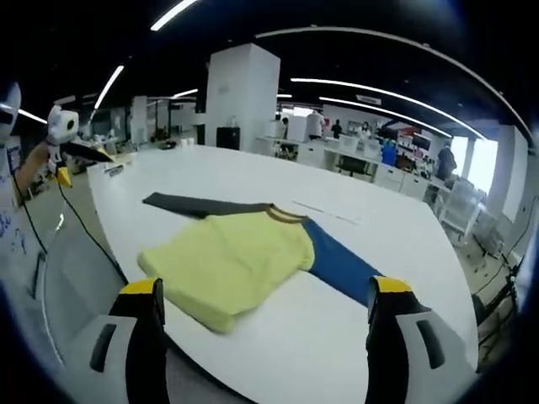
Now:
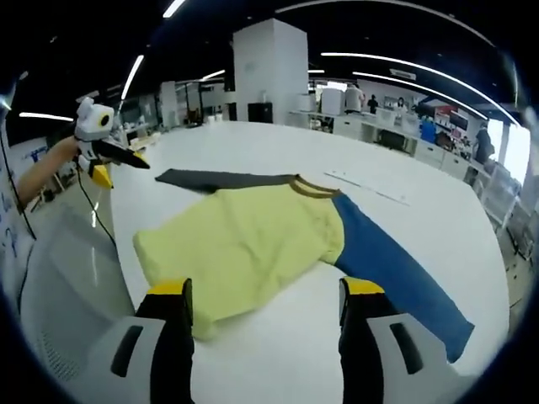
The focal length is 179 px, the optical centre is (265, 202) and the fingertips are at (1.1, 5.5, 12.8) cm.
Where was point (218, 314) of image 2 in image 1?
[232, 309]
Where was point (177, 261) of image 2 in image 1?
[182, 274]
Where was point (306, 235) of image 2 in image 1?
[285, 251]
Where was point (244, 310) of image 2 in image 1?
[249, 307]
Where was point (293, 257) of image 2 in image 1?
[278, 268]
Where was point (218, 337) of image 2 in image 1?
[233, 328]
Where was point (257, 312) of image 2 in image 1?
[257, 309]
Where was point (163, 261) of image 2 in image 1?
[170, 275]
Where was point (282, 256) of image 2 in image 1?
[270, 267]
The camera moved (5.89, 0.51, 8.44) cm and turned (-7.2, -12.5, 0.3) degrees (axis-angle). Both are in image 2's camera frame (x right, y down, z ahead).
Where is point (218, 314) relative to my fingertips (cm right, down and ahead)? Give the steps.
Match in image 1: (232, 309)
Lens distortion: noticeable, but triangulation still works here
Without the rotation = (232, 309) rotated by (7.2, 12.5, -0.3) degrees = (273, 279)
Parallax in x = 273 - 218 = 55 px
Pixels from centre = 273 - 265 = 8 px
Depth = (focal length * move right - pixels from centre * move ahead) / parallax = (179 * 5.89 - 8 * 8.44) / 55 = (1054.31 - 67.52) / 55 = 986.79 / 55 = 17.9 cm
Right of the camera: about -5.7 cm
Down from the camera: about 13.4 cm
Offset = (right, down, depth) - fingertips = (-5.7, 13.4, 17.9) - (1.1, 5.5, 12.8) = (-6.8, 7.9, 5.1) cm
Between the fingers? no
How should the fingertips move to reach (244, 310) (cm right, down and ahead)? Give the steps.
Match in image 1: (249, 307)
Lens distortion: noticeable, but triangulation still works here
Without the rotation = (249, 307) rotated by (7.2, 12.5, -0.3) degrees = (289, 279)
Parallax in x = 289 - 244 = 45 px
Pixels from centre = 289 - 265 = 24 px
Depth = (focal length * move right - pixels from centre * move ahead) / parallax = (179 * 5.89 - 24 * 8.44) / 45 = (1054.31 - 202.56) / 45 = 851.75 / 45 = 18.9 cm
Right of the camera: about -2.6 cm
Down from the camera: about 13.3 cm
Offset = (right, down, depth) - fingertips = (-2.6, 13.3, 18.9) - (1.1, 5.5, 12.8) = (-3.7, 7.8, 6.1) cm
Between the fingers? no
